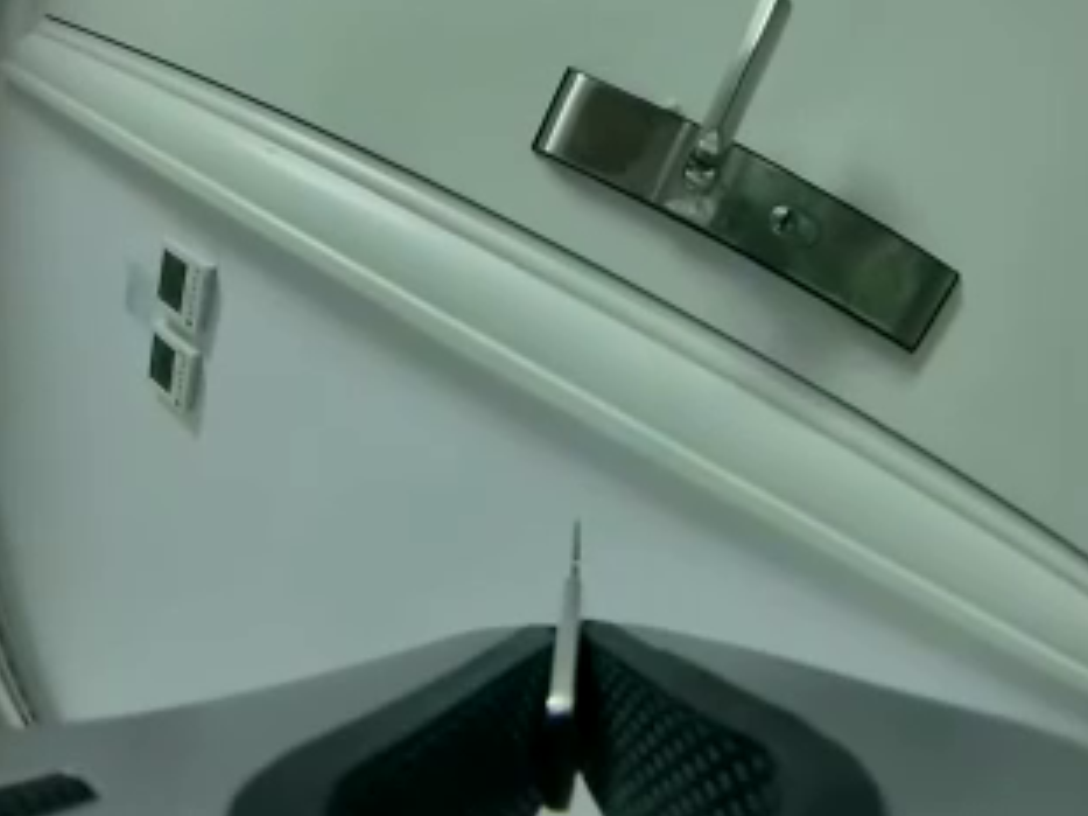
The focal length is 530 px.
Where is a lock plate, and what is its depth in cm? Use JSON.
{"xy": [760, 208], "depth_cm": 35.7}
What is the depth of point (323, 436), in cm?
52.6
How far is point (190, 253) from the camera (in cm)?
51.0
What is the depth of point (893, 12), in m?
0.305
